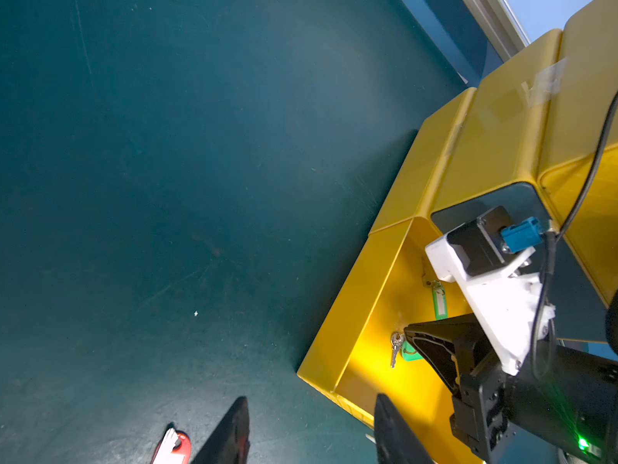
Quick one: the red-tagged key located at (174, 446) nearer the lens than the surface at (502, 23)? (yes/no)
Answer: Yes
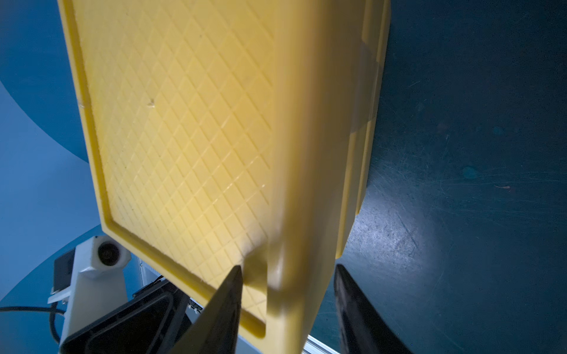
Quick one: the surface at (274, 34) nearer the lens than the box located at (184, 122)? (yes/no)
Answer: Yes
